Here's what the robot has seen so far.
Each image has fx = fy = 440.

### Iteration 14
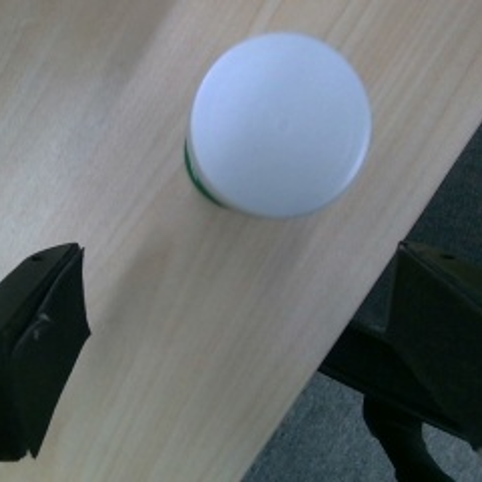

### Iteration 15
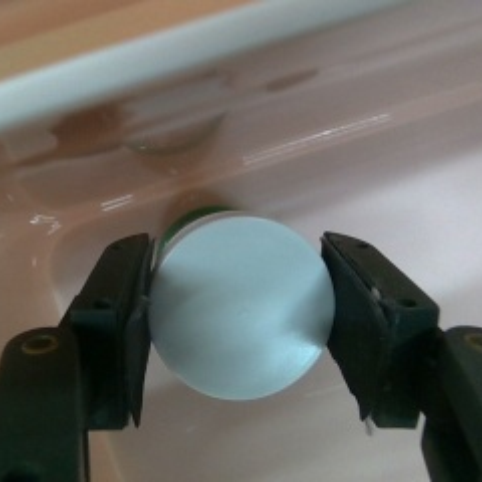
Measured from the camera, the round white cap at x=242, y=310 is 9.2 cm away.
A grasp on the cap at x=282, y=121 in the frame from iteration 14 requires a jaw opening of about 3.8 cm.
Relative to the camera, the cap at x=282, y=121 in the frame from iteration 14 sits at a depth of 8.9 cm.
